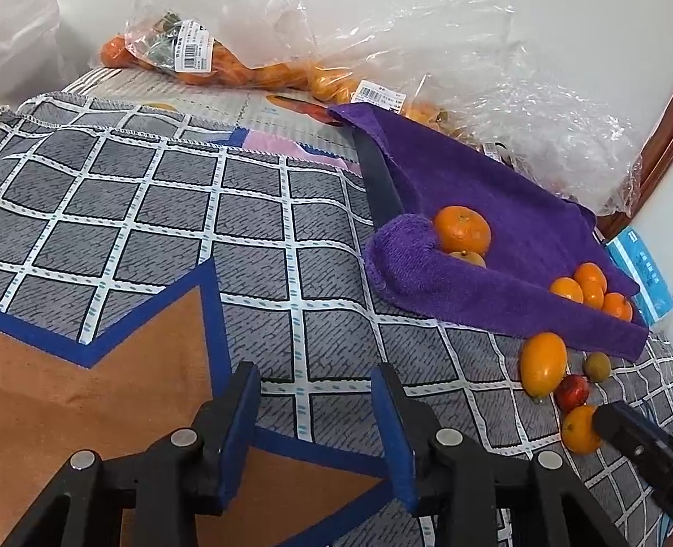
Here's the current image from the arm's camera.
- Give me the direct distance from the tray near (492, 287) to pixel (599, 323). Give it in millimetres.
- 136 millimetres.
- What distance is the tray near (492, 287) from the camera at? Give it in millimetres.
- 172 millimetres.
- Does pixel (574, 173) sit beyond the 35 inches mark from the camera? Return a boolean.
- False
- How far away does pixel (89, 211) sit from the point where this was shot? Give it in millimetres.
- 141 millimetres.
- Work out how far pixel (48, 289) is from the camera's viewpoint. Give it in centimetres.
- 10.5 centimetres.
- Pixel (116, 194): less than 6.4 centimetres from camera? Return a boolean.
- False
